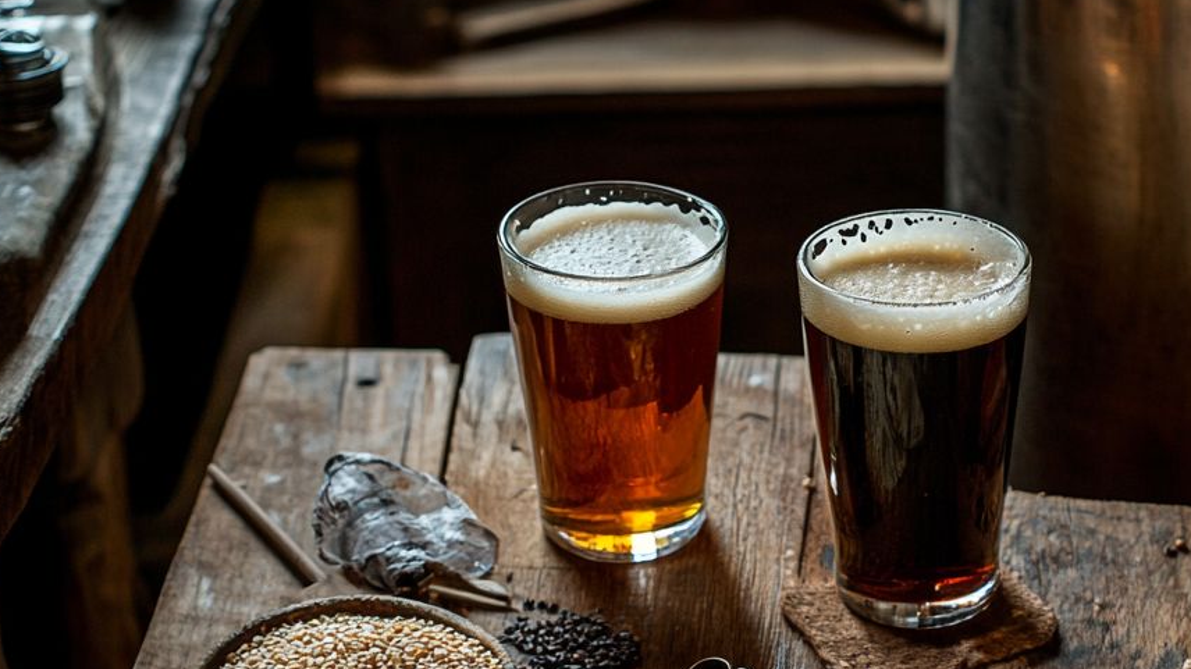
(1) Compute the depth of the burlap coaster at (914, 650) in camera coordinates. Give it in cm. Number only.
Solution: 107.5
